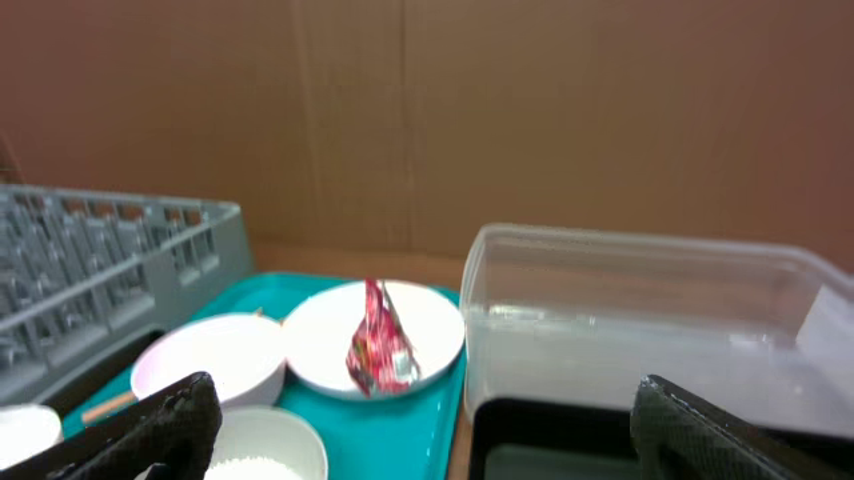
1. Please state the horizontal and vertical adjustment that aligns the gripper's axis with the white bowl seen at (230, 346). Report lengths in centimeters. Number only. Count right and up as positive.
-18.0, -18.5
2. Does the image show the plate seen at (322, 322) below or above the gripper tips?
above
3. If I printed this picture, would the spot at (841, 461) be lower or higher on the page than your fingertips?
lower
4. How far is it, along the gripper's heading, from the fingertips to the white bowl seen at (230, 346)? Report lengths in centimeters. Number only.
24.8
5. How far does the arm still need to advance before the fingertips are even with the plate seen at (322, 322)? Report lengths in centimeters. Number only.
31.4
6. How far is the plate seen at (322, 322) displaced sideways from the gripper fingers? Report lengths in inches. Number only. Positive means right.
-4.4
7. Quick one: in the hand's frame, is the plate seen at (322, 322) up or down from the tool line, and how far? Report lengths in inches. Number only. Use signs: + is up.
-8.0
